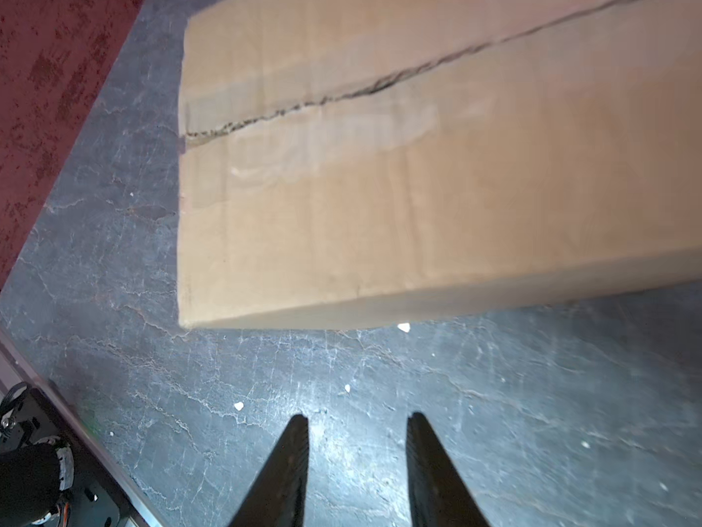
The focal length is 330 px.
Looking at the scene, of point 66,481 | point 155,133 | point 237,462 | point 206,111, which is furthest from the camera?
point 155,133

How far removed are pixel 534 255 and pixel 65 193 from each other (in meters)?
0.56

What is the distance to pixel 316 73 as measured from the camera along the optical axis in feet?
0.38

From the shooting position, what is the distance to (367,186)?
10.1 centimetres

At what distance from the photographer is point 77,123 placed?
502 millimetres

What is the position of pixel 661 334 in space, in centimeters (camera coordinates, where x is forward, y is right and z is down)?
(19.9, 18.3, 3.9)

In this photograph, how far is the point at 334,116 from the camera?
0.11m

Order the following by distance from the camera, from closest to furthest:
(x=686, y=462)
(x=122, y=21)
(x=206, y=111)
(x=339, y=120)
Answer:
(x=339, y=120), (x=206, y=111), (x=686, y=462), (x=122, y=21)

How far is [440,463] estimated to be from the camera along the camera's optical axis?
75 millimetres

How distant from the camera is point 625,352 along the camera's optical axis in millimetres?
204

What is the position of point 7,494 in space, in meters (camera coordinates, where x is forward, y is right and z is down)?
(0.284, -0.281, 0.175)

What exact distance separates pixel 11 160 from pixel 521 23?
0.65m

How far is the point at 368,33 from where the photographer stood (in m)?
0.11

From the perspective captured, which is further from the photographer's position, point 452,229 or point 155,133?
point 155,133

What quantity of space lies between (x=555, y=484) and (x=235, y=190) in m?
0.24

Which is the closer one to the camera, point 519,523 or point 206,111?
point 206,111

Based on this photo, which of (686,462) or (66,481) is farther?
(66,481)

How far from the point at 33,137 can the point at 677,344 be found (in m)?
0.73

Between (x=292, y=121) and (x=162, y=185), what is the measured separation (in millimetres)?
326

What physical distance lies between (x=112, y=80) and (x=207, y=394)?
1.381ft

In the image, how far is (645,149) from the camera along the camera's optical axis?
0.08m

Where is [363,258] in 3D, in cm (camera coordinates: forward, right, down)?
(9.8, 0.4, -0.2)

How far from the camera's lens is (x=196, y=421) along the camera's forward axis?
0.31 metres
